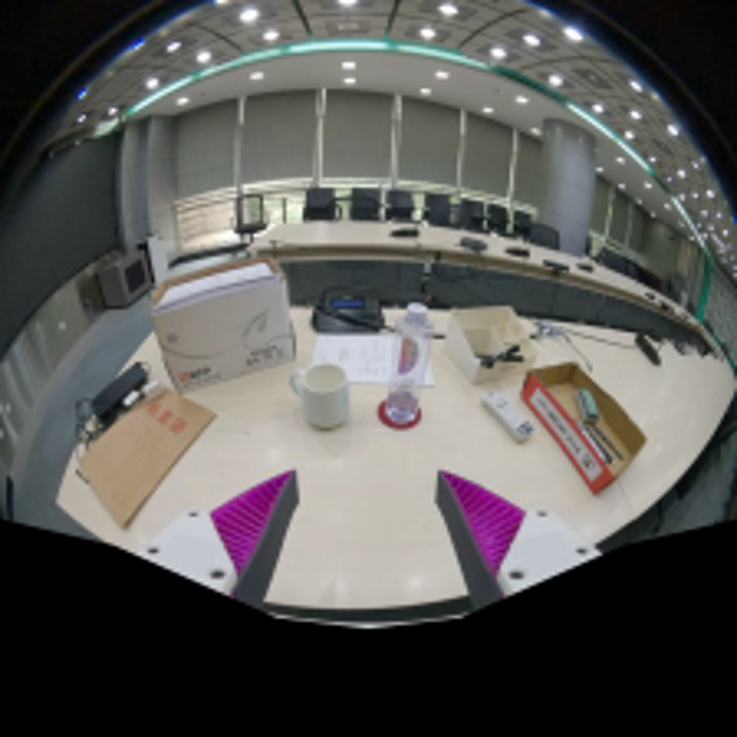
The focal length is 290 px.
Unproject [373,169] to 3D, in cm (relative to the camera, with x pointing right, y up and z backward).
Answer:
(5.6, 354.7, -427.2)

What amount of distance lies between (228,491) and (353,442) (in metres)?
0.246

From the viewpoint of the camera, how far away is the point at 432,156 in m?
4.258

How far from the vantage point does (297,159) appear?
151.62 inches

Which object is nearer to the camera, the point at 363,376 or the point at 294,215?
the point at 363,376

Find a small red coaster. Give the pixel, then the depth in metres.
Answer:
(399, 422), 0.561 metres

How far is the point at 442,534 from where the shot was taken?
37.7cm

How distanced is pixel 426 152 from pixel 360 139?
4.176ft

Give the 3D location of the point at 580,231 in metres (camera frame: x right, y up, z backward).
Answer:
(3.357, 2.155, -3.229)

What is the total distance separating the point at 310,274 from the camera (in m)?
2.116

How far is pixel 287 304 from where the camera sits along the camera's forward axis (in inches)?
23.94

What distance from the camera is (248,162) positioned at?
3634mm

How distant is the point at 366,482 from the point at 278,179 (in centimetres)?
517.9

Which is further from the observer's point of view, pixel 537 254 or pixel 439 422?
pixel 537 254

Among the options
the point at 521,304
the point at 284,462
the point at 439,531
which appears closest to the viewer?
the point at 439,531

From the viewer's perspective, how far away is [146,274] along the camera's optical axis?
2.955 metres

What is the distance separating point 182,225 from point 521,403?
5.651 m

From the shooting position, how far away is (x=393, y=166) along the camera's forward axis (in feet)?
14.065
